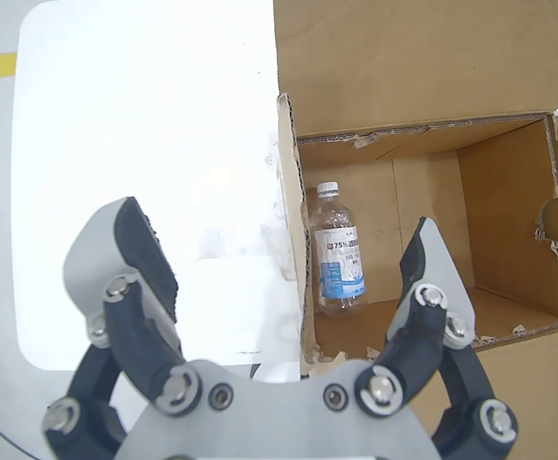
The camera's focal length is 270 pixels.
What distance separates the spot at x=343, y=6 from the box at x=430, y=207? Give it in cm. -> 34.3 centimetres or so.
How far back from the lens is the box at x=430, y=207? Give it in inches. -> About 16.7 inches.
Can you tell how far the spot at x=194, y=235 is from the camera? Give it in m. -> Around 0.414 metres.
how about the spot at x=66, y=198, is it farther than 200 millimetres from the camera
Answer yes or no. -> Yes
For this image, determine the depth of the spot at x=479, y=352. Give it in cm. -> Its depth is about 27.2 centimetres.
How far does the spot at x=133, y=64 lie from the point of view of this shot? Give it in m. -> I'd estimate 0.393 metres.
